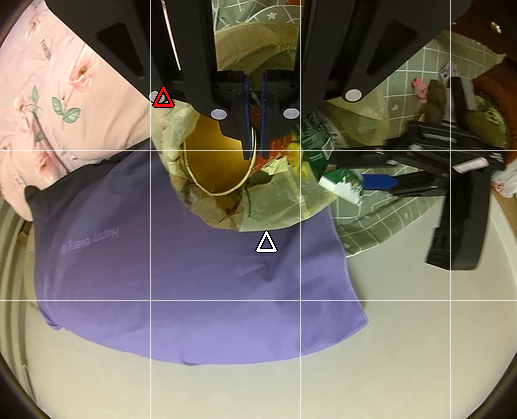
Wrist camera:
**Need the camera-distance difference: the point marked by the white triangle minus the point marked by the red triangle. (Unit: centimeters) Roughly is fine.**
around 23 centimetres

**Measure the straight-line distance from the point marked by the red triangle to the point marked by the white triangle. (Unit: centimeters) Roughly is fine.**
around 26 centimetres

